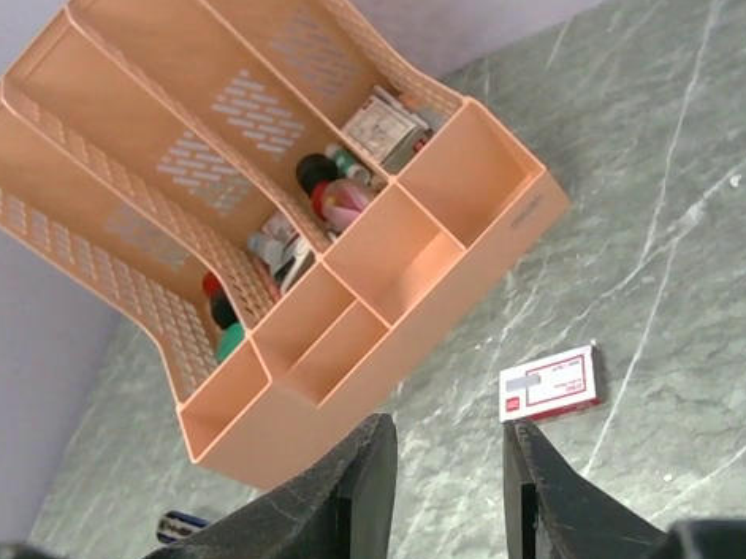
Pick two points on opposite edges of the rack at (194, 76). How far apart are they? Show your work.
Physical size ≈ 41.7 cm
Edges: (57, 16), (420, 361)
Size in the image = √((420 − 57)² + (361 − 16)²) = 501 px
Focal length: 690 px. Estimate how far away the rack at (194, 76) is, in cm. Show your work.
Depth = focal length × physical size / size in the image = 690 × 41.7 / 501 = 57.4 cm
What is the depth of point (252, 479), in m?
0.515
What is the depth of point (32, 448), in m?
0.789
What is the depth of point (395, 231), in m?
0.530
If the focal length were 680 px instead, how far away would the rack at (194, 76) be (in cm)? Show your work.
Depth = focal length × physical size / size in the image = 680 × 41.7 / 501 = 56.6 cm
